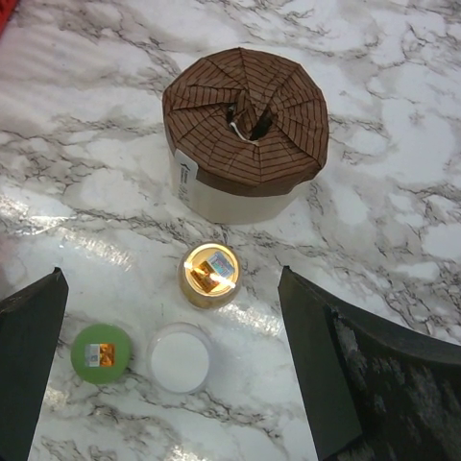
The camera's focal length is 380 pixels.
**Planning a pinch grasp: is the brown pleated disc @ (259, 91) narrower than the 47 millimetres finger gap?
(1) No (2) Yes**
1

